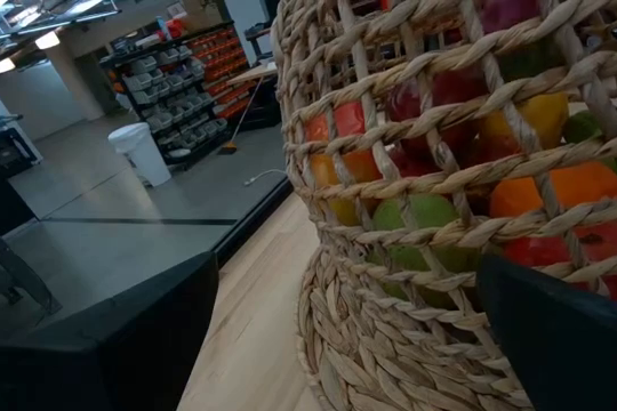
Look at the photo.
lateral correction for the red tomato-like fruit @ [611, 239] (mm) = right: 106
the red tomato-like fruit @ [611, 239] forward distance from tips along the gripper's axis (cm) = 4
